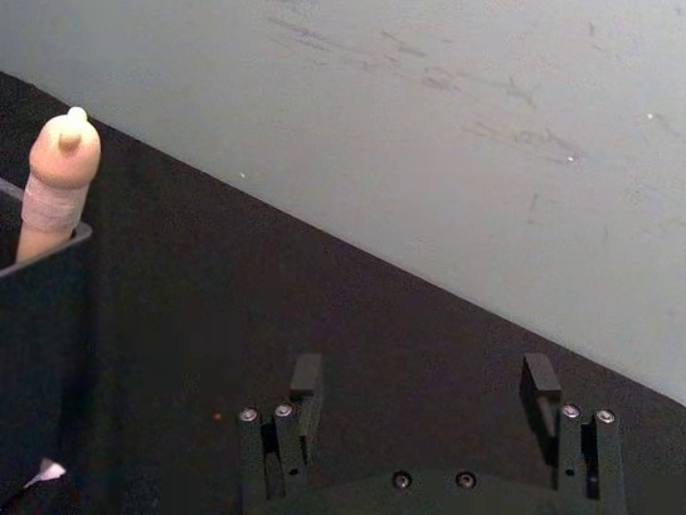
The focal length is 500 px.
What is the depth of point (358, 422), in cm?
30.0
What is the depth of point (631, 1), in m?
0.334
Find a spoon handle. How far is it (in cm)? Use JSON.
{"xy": [61, 174], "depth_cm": 14.1}
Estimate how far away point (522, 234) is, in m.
0.417
